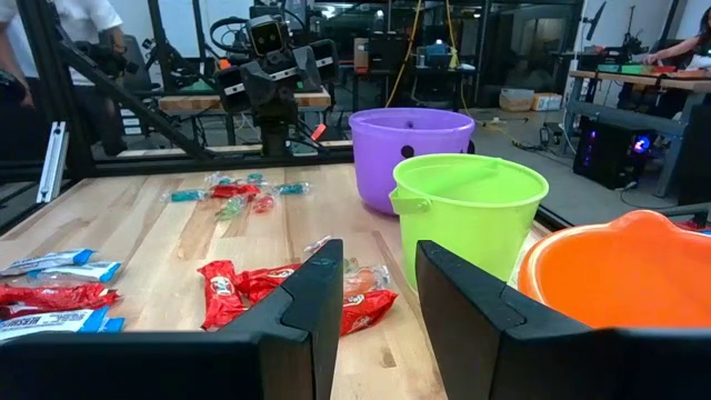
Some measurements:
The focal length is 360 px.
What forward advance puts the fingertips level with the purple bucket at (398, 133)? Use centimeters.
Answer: 35.4 cm
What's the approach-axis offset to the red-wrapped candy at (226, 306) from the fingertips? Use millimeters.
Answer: 178 mm
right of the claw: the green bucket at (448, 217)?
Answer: yes
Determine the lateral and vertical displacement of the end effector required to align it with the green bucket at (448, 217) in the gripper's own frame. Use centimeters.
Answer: right: 7.0 cm, then down: 6.7 cm
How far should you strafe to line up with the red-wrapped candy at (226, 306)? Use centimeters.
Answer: left: 12.7 cm
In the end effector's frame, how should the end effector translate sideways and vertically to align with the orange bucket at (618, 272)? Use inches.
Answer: right: 5.9 in, then down: 2.5 in
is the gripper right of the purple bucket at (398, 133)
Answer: no
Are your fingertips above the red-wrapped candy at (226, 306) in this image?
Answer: yes
